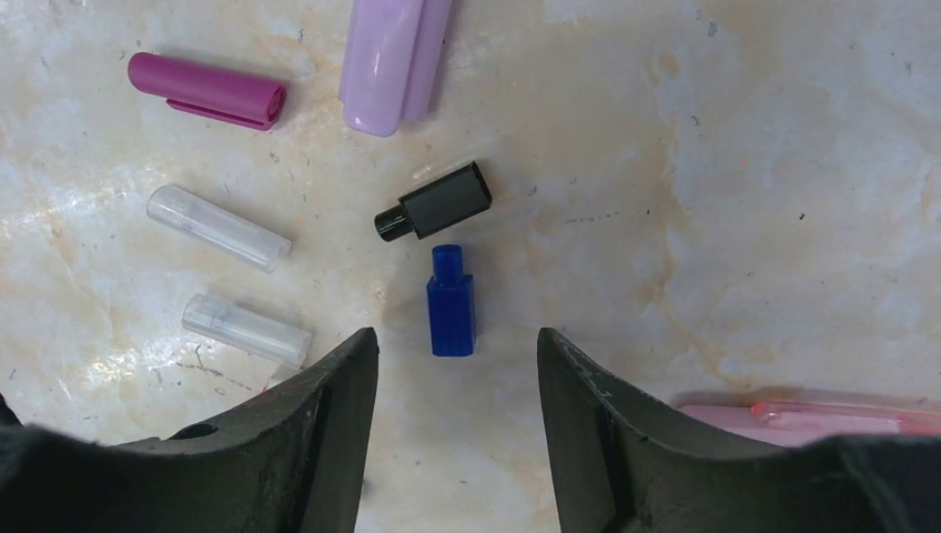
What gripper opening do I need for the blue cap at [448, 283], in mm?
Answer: 13 mm
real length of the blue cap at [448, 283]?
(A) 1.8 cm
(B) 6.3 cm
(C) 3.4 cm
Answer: (C) 3.4 cm
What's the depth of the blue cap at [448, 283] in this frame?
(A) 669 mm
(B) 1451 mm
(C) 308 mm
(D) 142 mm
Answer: (D) 142 mm
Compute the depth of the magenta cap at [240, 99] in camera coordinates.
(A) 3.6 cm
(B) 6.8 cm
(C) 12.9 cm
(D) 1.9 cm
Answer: (C) 12.9 cm
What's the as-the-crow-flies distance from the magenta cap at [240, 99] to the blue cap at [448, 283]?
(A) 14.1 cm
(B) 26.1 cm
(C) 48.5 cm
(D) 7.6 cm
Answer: (D) 7.6 cm
